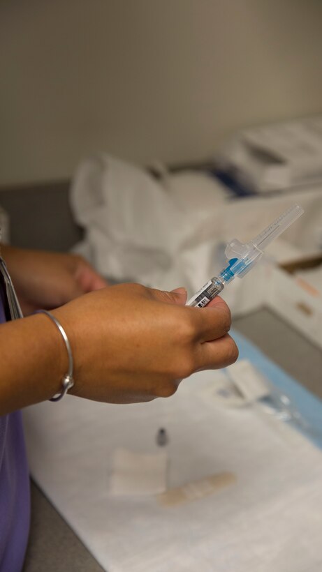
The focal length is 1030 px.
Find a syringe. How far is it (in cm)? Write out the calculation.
Position in the image: (244, 257)
Edge pixels: (186, 305), (299, 206)
Span in the image = √((299 - 186)² + (305 - 206)²) = 150 px
Physical span ≈ 11.3 cm
Depth = focal length · physical span / span in the image = 1030 · 11.3 / 150 = 77.6 cm
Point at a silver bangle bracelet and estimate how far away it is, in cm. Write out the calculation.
Position in the image: (69, 374)
Edge pixels: (49, 312), (65, 394)
Span in the image = √((65 - 49)² + (394 - 312)²) = 84 px
Physical span ≈ 5.5 cm
Depth = focal length · physical span / span in the image = 1030 · 5.5 / 84 = 67.4 cm
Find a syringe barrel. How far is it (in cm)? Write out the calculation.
Position in the image: (207, 293)
Edge pixels: (186, 305), (223, 280)
Span in the image = √((223 - 186)² + (305 - 280)²) = 45 px
Physical span ≈ 3.3 cm
Depth = focal length · physical span / span in the image = 1030 · 3.3 / 45 = 75.5 cm
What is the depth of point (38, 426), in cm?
93.6
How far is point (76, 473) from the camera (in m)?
0.88
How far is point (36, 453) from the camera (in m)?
0.90
